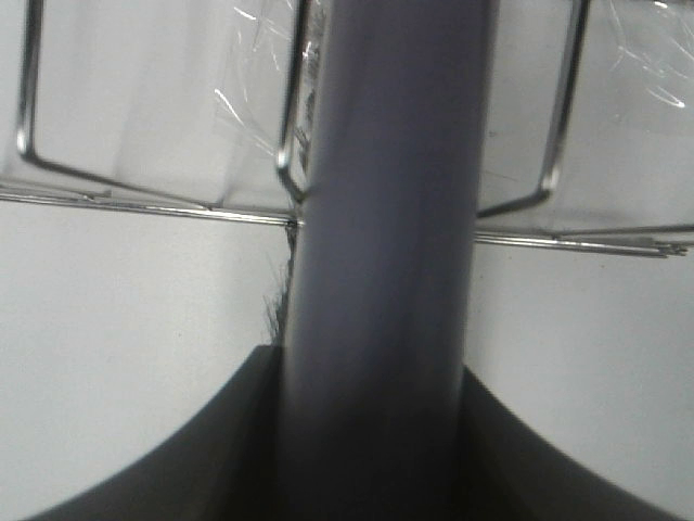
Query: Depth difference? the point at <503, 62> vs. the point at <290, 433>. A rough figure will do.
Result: 8 cm more distance.
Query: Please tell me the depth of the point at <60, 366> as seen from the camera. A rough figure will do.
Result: That's 19 cm.
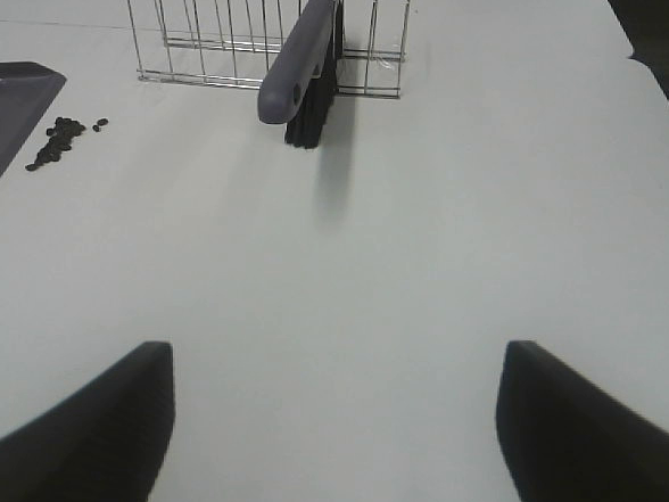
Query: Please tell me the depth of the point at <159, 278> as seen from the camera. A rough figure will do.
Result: That's 46 cm.
